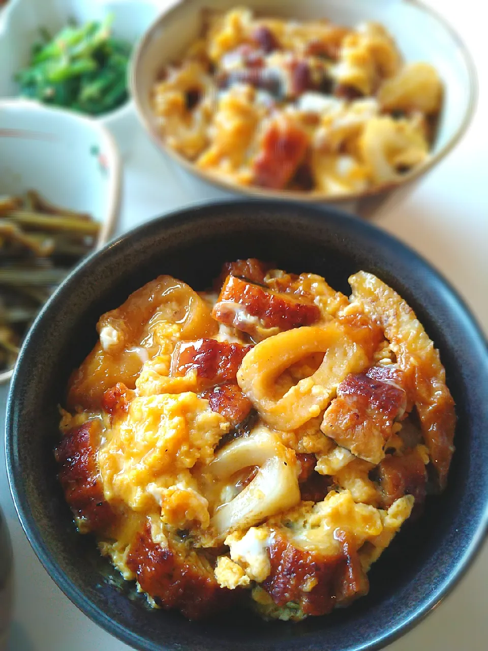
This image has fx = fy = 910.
In this image, the depth of the green vegetable side dish near 79,69 is roughly 45.9 cm.
The scrambled egg near 265,453 is roughly 12.2 cm across.
From the image, the width of the green vegetable side dish near 79,69 is estimated at 5.8 cm.
From the green vegetable side dish near 79,69 to the scrambled egg near 265,453 it is 26.1 cm.
The scrambled egg near 265,453 appears at a camera distance of 28.1 cm.
